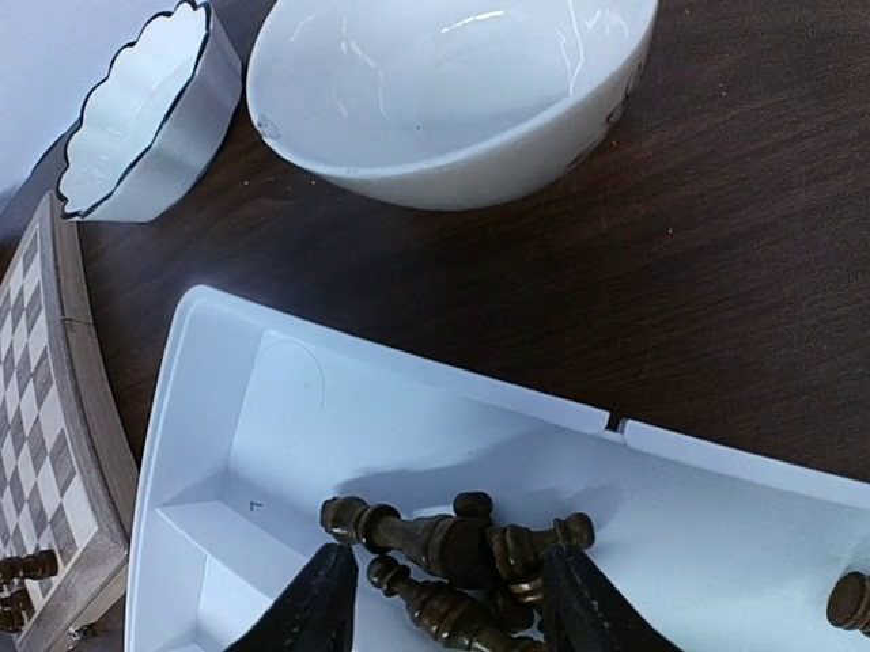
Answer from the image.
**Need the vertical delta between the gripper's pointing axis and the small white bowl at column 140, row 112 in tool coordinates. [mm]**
Up 119 mm.

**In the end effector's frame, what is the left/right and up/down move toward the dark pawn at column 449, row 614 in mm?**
Right 0 mm, then down 25 mm.

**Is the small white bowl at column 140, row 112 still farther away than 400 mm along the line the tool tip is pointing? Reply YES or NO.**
NO.

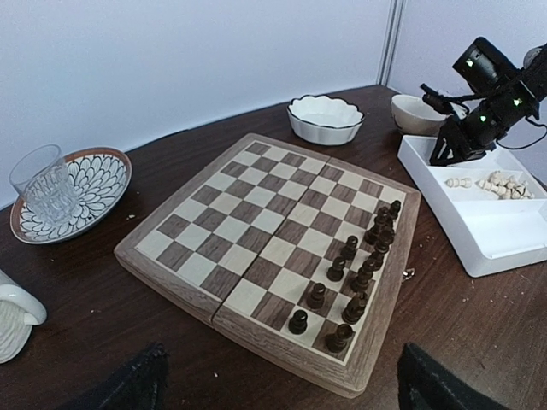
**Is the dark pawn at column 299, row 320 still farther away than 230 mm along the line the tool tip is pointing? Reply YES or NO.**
NO.

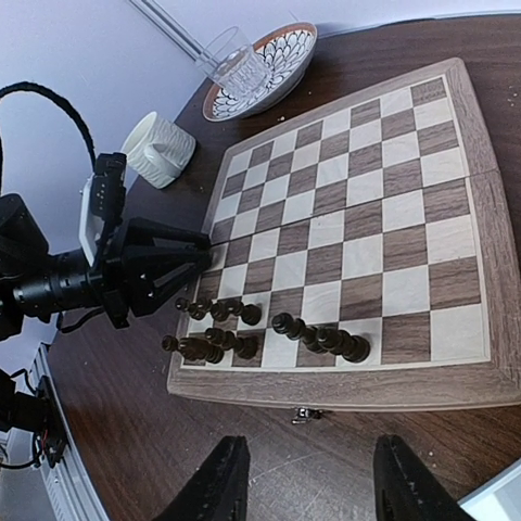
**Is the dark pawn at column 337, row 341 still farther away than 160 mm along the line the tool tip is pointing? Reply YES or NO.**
NO.

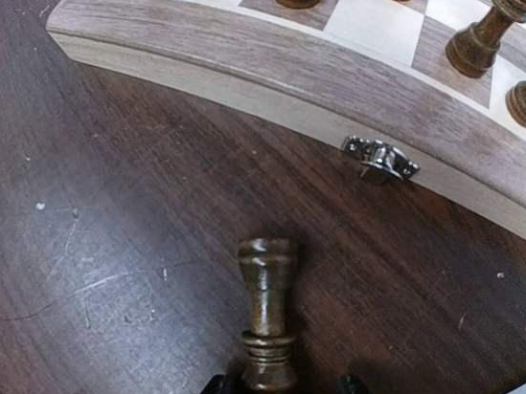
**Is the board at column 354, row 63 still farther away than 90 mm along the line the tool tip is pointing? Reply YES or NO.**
NO.

